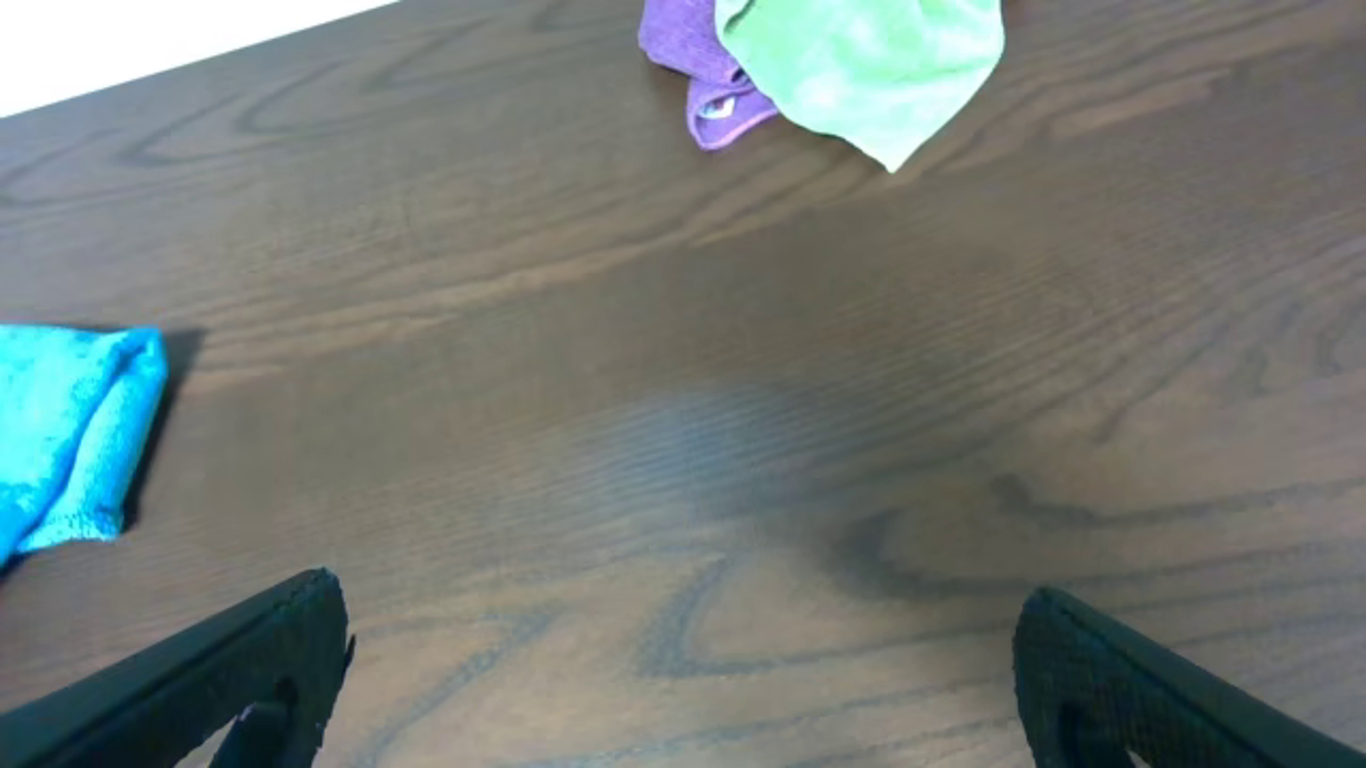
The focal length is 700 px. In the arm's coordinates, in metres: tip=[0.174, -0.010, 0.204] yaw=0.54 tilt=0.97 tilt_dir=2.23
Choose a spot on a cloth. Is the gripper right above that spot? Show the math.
Cloth: at (82, 380)
Where the gripper would land: (767, 732)
Error right in the picture ≈ -0.370 m
Error up in the picture ≈ 0.174 m
Picture right, in the arm's axes = (cos(yaw), sin(yaw)) = (cos(0.54), sin(0.54)) = (0.858, 0.514)
Picture up, in the arm's axes = (-sin(yaw), cos(yaw)) = (-0.514, 0.858)
Move = error right × picture right + error up × picture up = -0.370 × (0.858, 0.514) + 0.174 × (-0.514, 0.858) = (-0.407, -0.041) m
Goal = tip + move = (0.174, -0.010) + (-0.407, -0.041) = (-0.233, -0.051) m
Length of the move = √((-0.407)² + (-0.041)²) = 0.409 m
Lined up (within 0.02 m)? 0.409 ≥ 0.02, so no
